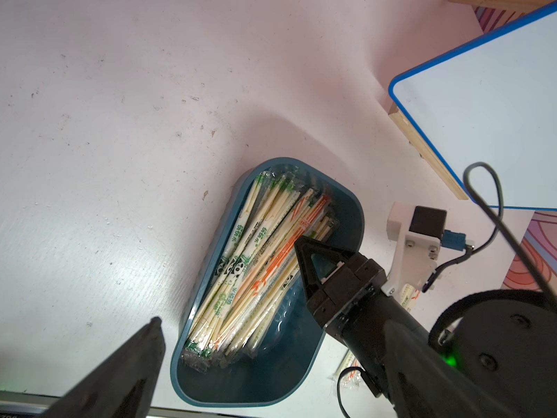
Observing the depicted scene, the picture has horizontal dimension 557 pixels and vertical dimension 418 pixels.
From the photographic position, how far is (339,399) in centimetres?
41.2

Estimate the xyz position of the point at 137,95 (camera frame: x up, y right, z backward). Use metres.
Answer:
(0.098, -0.131, -0.209)

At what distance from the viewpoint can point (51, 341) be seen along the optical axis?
216mm

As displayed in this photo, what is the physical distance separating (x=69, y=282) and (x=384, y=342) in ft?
0.922

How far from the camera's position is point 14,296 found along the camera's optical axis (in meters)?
0.197

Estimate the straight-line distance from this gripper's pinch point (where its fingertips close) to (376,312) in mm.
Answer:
135

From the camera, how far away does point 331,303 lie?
195mm

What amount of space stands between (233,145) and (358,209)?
0.157m

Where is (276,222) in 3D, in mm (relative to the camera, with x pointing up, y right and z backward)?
(-15, -2, -283)

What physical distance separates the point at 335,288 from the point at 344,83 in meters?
0.244

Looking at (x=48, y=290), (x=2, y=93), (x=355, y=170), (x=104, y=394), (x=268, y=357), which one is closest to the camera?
(x=104, y=394)

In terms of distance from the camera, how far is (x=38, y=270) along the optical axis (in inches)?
7.92

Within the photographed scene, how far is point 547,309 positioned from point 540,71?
7.94 inches

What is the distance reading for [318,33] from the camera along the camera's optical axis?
27.7 cm

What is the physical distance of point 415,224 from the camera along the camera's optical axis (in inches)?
8.95

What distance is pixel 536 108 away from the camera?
0.773ft

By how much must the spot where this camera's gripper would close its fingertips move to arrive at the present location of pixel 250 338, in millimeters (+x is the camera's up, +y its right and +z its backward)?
(-108, -33, -208)

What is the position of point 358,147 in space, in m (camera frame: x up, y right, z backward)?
(0.083, 0.113, -0.336)

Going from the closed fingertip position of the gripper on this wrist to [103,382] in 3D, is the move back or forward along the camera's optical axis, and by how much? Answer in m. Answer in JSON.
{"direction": "back", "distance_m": 0.028}

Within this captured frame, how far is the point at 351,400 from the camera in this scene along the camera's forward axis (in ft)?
1.420

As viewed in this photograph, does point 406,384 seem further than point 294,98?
No

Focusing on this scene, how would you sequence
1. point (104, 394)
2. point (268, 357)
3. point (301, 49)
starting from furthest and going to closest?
point (268, 357)
point (301, 49)
point (104, 394)

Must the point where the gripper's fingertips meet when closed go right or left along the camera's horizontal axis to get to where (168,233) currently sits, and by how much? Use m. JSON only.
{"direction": "left", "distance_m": 0.114}

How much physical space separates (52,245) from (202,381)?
0.189 metres

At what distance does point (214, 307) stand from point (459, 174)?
39.4 cm

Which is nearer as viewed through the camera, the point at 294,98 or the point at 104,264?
the point at 104,264

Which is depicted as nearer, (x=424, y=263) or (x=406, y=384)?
(x=406, y=384)
